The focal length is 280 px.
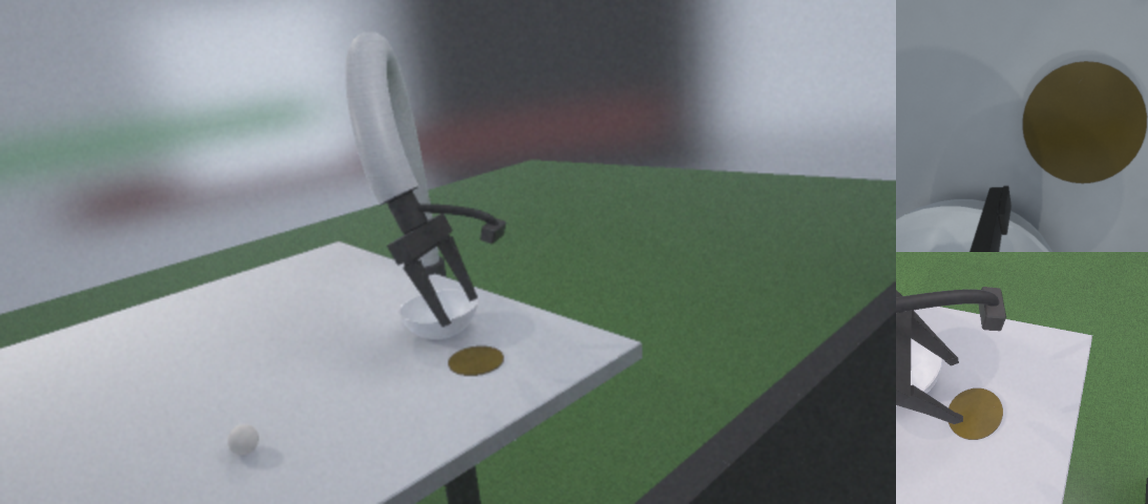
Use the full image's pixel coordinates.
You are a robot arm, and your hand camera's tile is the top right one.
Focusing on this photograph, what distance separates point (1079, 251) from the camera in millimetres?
224

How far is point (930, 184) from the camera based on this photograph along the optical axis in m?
0.23

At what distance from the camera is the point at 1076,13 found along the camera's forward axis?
0.606ft

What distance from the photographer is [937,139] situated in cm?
21.7

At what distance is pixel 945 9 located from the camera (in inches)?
7.71

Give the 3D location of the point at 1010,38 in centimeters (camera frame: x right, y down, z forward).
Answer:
(-0.7, -5.8, 19.4)

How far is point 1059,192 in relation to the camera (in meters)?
0.21

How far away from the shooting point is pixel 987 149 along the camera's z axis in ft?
0.70

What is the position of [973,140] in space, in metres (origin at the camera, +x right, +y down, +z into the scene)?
(-0.036, 0.012, 0.214)

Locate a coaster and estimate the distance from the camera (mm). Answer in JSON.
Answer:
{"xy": [1084, 122], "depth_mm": 195}

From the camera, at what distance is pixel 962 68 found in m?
0.20
